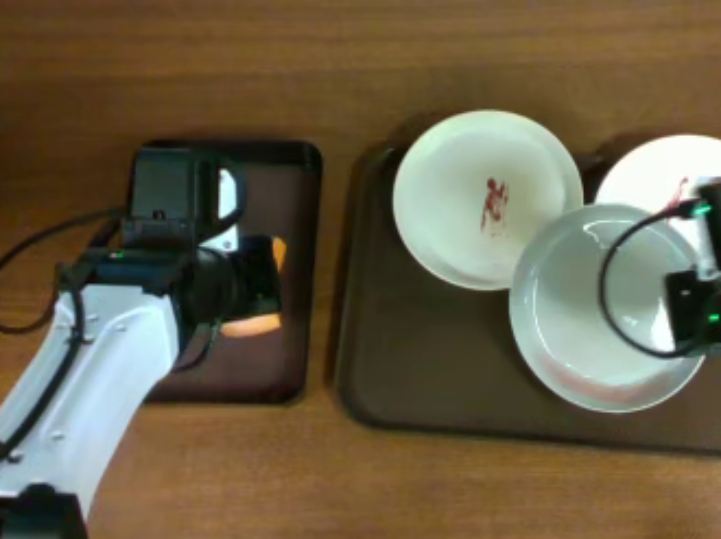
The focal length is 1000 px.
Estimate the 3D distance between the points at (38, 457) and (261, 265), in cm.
34.2
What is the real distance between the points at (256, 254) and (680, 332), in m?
0.336
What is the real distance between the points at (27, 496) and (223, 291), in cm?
31.5
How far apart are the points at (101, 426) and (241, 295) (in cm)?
28.4
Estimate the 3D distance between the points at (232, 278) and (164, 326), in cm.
17.5
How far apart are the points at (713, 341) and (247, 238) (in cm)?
37.1
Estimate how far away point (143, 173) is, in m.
0.677
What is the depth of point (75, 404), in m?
0.506
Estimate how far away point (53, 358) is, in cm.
53.8
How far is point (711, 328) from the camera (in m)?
0.739
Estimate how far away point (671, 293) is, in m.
0.742
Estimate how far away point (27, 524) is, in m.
0.429
